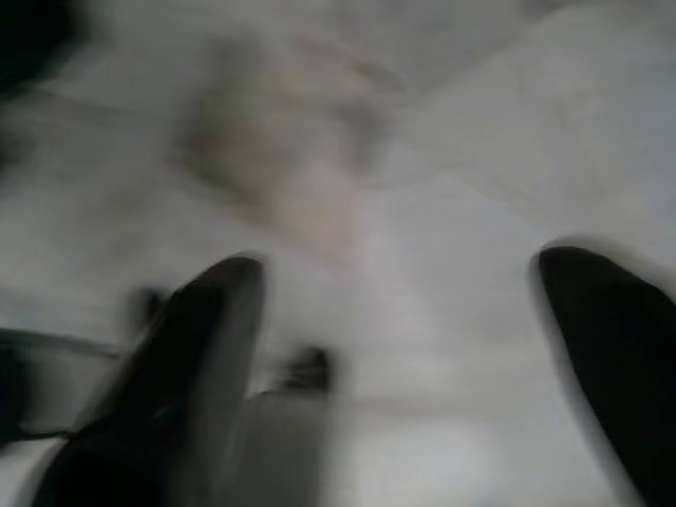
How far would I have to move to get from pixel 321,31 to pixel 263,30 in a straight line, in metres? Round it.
0.11 meters.
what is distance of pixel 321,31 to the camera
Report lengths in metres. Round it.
0.72 meters.
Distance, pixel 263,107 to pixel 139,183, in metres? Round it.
0.26 meters.
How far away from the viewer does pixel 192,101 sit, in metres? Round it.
0.74 meters.
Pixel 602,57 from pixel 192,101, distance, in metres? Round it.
0.72 meters.
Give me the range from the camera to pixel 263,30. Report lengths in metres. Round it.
0.74 meters.
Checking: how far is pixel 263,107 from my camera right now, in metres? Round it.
0.74 meters.
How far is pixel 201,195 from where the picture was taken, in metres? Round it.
0.75 meters.
